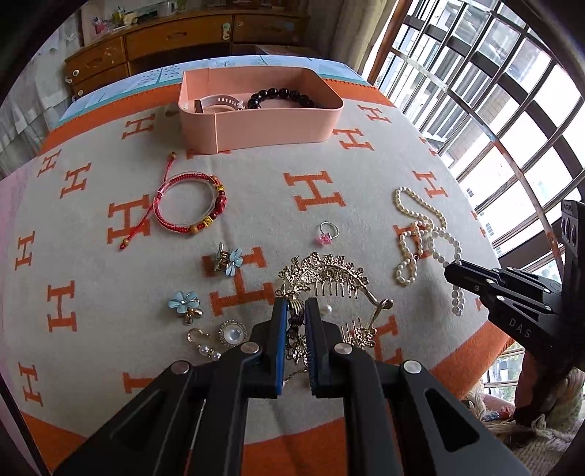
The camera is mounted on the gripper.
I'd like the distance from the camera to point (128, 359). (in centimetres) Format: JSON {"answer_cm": 11.6}
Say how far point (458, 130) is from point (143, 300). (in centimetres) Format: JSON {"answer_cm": 82.8}
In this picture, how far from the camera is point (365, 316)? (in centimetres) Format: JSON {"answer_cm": 16.1}
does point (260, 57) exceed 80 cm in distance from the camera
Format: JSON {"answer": false}
